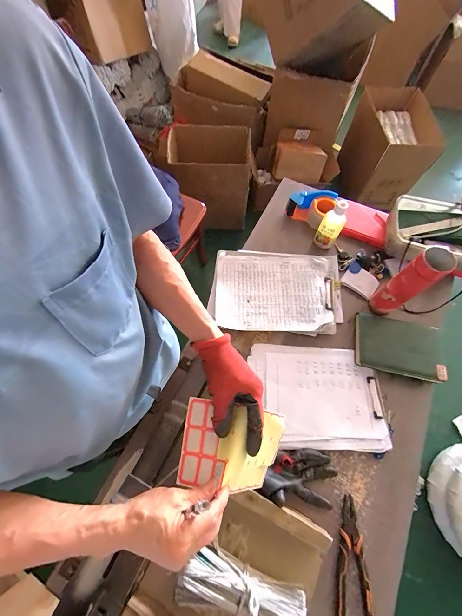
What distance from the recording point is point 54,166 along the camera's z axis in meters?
0.196

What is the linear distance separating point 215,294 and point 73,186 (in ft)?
1.680

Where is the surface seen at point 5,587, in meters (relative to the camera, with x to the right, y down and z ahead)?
(-0.718, 0.890, 0.834)

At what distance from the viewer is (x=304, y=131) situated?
4.707 feet

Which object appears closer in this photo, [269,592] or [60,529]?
[60,529]

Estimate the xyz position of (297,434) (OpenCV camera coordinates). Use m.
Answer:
(0.145, 0.277, 0.576)

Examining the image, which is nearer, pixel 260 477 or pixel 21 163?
pixel 21 163

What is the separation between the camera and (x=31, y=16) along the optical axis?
0.173 meters

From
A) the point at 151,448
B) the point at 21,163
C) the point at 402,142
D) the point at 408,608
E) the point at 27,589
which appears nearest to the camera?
the point at 21,163

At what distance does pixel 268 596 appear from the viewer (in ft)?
1.415

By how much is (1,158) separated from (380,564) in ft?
2.595

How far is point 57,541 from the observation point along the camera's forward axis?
0.900 ft

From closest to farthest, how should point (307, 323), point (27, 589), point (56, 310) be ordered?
point (56, 310) → point (307, 323) → point (27, 589)

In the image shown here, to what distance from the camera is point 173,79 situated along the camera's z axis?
67.66 inches

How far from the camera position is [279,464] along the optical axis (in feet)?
1.759

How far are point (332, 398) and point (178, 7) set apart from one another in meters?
2.436

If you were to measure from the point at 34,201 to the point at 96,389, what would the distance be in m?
0.193

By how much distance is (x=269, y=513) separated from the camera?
479mm

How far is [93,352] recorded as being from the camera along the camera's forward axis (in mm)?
272

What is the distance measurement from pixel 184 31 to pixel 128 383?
2386 mm

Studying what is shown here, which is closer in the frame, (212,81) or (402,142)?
(402,142)

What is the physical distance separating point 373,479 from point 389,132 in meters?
1.571

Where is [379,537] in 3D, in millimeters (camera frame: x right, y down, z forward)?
(292, 450, 514)
